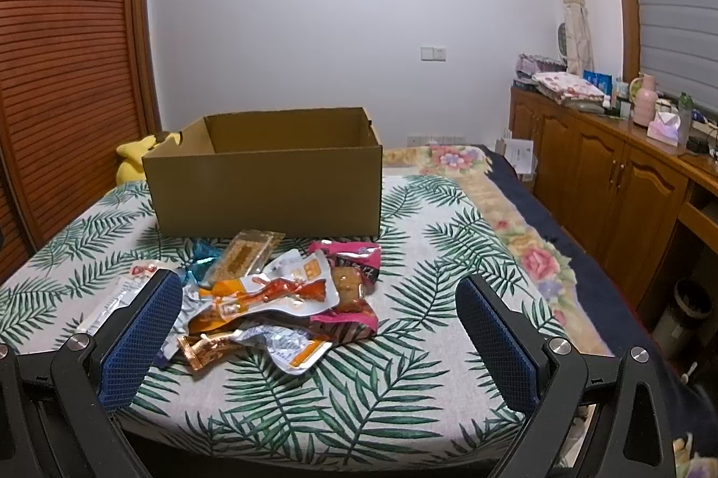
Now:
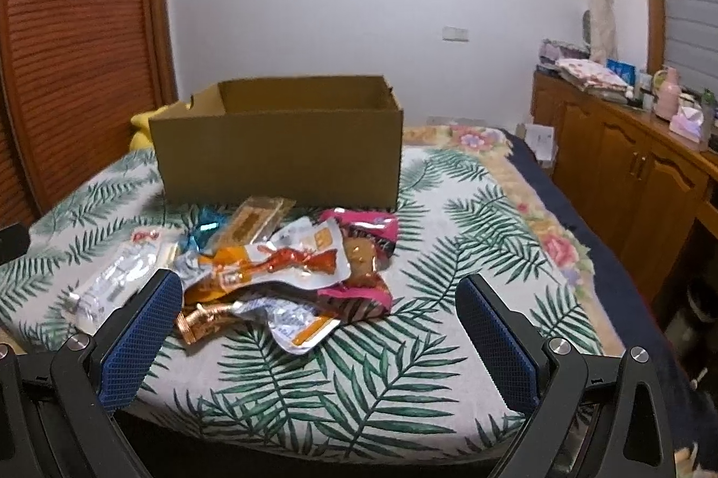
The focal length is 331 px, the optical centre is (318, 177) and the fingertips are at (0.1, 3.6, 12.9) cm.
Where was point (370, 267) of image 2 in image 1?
[356, 294]
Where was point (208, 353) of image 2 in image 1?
[214, 377]
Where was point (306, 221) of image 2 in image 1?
[296, 252]
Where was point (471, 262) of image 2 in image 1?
[450, 283]
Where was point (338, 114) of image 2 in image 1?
[321, 152]
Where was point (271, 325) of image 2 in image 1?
[270, 350]
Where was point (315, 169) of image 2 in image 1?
[302, 204]
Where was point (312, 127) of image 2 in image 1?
[298, 165]
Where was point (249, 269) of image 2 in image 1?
[246, 299]
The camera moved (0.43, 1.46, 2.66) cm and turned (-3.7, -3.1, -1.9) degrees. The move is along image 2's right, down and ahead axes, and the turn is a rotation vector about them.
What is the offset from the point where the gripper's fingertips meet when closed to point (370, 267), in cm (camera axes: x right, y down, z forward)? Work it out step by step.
Match in image 1: (356, 294)
Lens distortion: small
Corrected for the turn = (356, 294) rotated by (3.7, 3.1, 1.9) degrees = (370, 273)
Parallax in y = 273 − 267 = 6 px, too small to triangulate
Depth ≈ 25.9 cm
Right of the camera ≈ 4.2 cm
Down from the camera ≈ 7.3 cm
From the fingertips = (right, down, depth) − fingertips = (4.2, 7.3, 25.9) − (0.1, 3.6, 12.9) = (4.1, 3.7, 13.0) cm
If I closed now, would that point be between the fingertips? no
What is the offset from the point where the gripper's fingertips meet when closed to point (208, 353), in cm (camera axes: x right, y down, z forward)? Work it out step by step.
Match in image 1: (214, 377)
Lens distortion: too large to triangulate
Depth ≈ 21.6 cm
Right of the camera ≈ -8.3 cm
Down from the camera ≈ 13.4 cm
From the fingertips = (right, down, depth) − fingertips = (-8.3, 13.4, 21.6) − (0.1, 3.6, 12.9) = (-8.4, 9.8, 8.7) cm
If I closed now, would that point be between the fingertips? no
